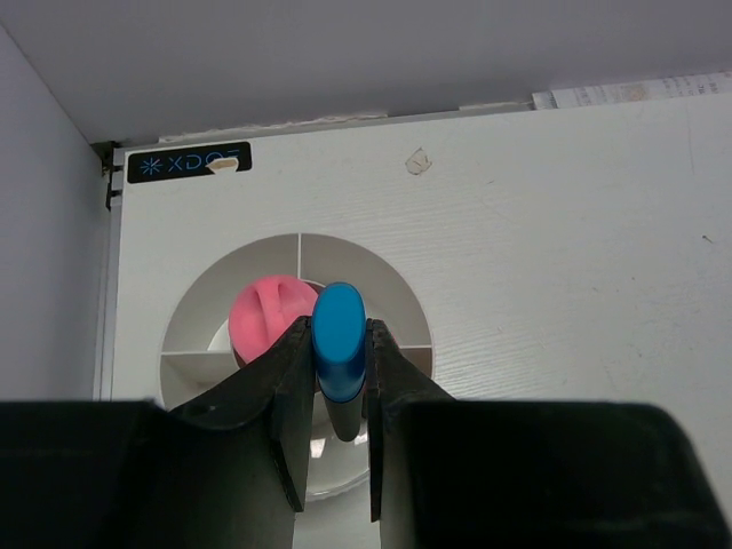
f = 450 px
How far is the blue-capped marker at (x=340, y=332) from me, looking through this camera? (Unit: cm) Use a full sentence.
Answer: From the lens, the blue-capped marker at (x=340, y=332) is about 12.9 cm away.
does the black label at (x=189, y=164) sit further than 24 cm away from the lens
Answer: Yes
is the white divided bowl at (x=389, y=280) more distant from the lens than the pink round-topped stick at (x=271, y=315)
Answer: Yes
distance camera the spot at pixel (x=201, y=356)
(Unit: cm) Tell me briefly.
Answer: The depth of the spot at pixel (x=201, y=356) is 24.3 cm.
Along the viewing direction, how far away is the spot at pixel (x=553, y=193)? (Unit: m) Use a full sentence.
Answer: From the lens, the spot at pixel (x=553, y=193) is about 0.414 m away.
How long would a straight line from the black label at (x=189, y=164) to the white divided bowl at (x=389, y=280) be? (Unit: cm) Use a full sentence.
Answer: In the real scene, the black label at (x=189, y=164) and the white divided bowl at (x=389, y=280) are separated by 24.6 cm, point to point.
